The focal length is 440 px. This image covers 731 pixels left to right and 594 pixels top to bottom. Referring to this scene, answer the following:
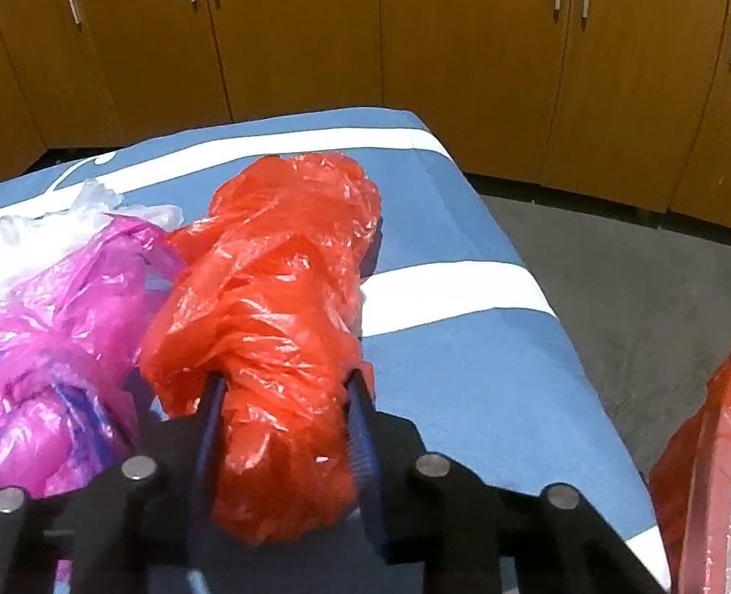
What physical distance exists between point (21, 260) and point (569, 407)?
22.4cm

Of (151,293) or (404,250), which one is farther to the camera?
(404,250)

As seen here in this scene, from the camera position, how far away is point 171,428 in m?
0.084

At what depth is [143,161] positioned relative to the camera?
0.850 ft

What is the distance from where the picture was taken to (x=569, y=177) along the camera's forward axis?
0.934 metres

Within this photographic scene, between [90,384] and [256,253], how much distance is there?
0.187ft

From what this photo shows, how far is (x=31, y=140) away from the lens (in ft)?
3.445

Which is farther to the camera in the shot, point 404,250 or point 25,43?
point 25,43

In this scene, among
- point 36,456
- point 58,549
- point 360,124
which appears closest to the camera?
point 58,549

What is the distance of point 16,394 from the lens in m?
0.093

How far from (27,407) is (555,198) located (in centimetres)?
113.6

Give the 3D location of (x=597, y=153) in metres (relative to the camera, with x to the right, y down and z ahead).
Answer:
(0.540, -0.310, 0.865)

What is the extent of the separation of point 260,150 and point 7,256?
0.164 meters

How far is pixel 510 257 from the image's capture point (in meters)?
0.204

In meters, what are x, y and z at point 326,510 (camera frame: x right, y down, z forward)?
(-0.008, 0.056, 0.106)

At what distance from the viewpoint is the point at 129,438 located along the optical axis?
0.102 meters

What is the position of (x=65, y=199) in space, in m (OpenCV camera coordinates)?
(-0.196, -0.064, 0.237)

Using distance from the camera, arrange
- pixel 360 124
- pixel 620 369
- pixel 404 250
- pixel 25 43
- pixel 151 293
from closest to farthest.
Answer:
pixel 151 293 < pixel 404 250 < pixel 360 124 < pixel 620 369 < pixel 25 43

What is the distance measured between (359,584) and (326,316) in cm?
8.2

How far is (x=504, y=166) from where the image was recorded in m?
0.952

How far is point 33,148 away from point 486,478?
154.2 centimetres

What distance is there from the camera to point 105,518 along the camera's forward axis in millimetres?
56

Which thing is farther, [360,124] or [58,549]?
[360,124]
